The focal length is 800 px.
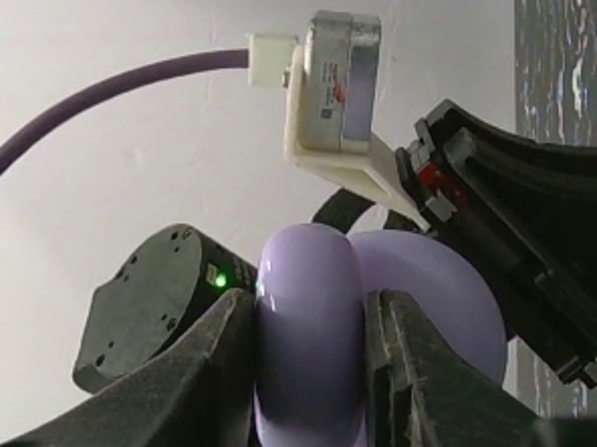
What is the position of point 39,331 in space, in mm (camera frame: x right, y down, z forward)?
(-291, 122, 920)

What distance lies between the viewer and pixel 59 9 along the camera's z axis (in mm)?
872

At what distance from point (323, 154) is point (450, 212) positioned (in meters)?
0.046

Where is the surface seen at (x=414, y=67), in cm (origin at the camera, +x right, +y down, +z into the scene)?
(12.5, -16.8, 84.3)

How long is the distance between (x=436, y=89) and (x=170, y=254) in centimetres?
62.6

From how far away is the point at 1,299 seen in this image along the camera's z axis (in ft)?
3.015

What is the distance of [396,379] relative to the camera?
0.096m

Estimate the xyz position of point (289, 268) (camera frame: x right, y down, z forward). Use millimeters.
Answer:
(-1, 8, 145)

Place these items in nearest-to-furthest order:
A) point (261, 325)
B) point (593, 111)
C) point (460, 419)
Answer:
point (460, 419)
point (261, 325)
point (593, 111)

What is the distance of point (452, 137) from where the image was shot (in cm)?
26.4

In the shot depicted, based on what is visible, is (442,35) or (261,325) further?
(442,35)

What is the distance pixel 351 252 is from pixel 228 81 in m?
0.738

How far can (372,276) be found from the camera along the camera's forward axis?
158 mm

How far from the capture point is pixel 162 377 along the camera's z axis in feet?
0.322

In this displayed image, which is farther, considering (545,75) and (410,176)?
(545,75)

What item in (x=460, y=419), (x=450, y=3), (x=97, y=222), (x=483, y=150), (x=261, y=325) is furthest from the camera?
(x=97, y=222)

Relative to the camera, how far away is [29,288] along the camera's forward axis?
914 millimetres

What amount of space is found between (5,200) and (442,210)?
2.450ft

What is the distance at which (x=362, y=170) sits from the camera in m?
0.253

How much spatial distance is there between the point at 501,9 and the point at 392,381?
79.5 cm

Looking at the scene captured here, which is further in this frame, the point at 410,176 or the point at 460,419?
the point at 410,176

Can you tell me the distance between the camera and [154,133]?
881 millimetres

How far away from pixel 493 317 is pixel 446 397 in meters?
0.075
